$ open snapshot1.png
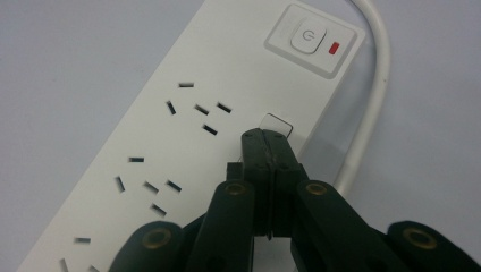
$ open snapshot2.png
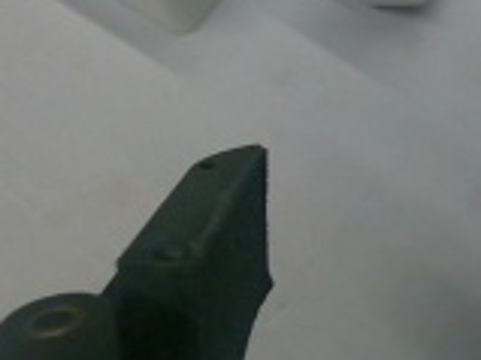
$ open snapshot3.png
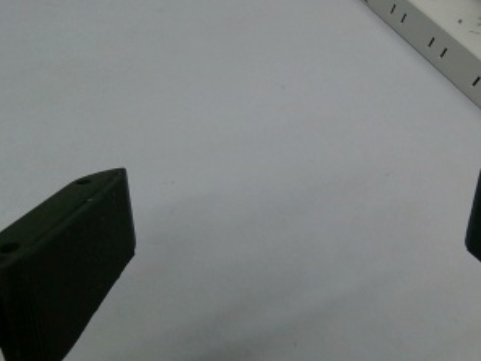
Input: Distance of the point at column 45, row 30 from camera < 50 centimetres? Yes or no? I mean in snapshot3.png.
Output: yes
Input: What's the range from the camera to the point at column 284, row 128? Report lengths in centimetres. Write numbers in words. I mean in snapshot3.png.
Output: nineteen centimetres
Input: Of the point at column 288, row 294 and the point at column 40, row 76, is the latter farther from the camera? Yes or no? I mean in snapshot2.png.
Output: yes
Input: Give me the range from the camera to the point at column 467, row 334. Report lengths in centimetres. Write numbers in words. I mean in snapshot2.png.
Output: thirteen centimetres
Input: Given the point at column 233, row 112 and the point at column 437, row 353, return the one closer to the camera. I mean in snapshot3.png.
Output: the point at column 437, row 353
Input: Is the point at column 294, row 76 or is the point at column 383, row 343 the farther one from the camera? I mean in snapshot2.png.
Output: the point at column 294, row 76
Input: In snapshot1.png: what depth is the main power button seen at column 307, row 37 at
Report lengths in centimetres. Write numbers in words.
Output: twelve centimetres
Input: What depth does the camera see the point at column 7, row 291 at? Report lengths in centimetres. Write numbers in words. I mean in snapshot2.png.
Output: seventeen centimetres
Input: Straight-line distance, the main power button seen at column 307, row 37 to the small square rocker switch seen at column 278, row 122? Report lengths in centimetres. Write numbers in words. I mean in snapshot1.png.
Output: five centimetres
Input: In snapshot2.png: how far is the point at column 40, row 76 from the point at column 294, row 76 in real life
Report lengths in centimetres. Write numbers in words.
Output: seven centimetres
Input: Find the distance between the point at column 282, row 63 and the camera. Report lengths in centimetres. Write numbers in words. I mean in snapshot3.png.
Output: twenty-two centimetres
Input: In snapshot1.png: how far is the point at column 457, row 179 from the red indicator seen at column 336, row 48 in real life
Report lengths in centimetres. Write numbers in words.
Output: nine centimetres
